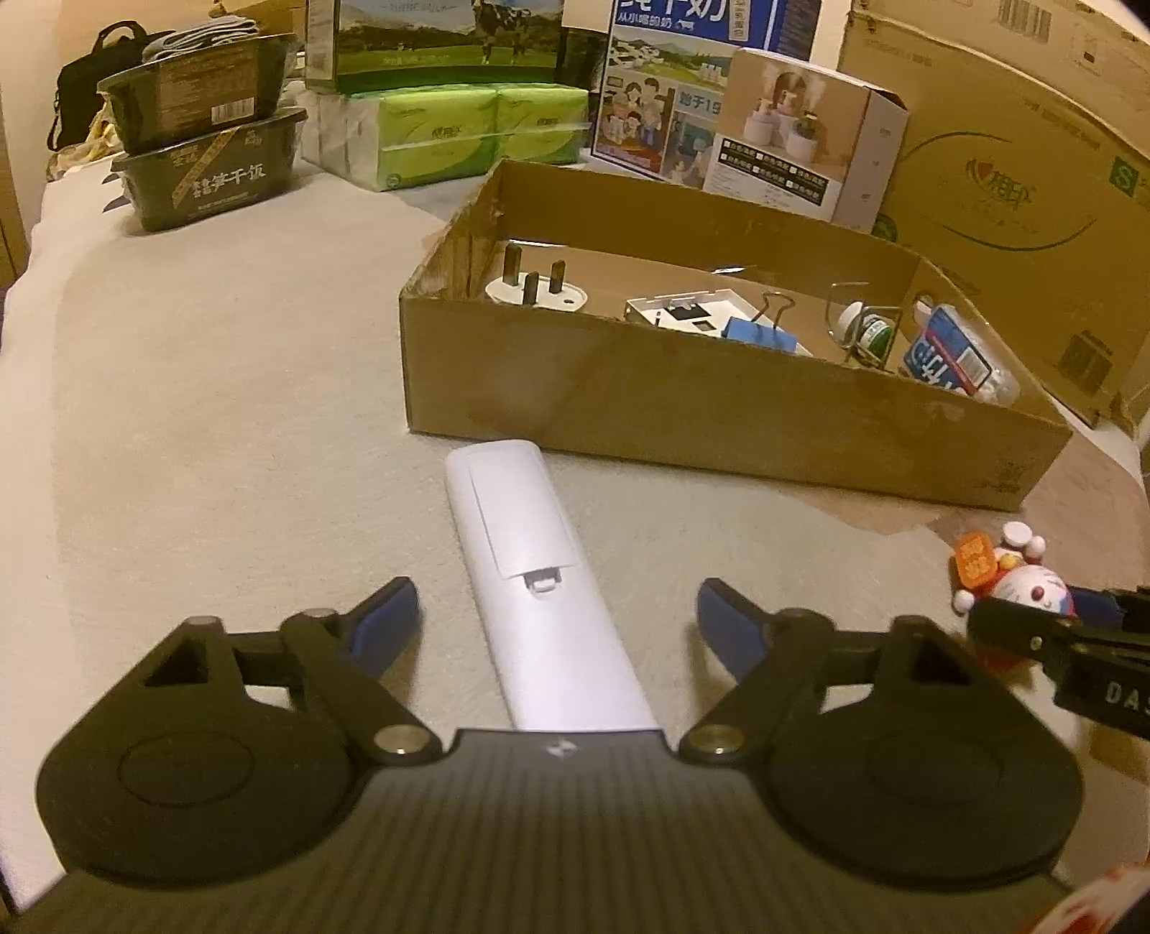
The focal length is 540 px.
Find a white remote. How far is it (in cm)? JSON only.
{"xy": [565, 669], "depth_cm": 13.8}
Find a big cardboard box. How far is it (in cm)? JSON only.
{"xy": [972, 199], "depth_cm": 35.0}
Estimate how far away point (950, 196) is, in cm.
36.7
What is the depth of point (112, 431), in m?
0.195
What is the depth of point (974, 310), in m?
0.274
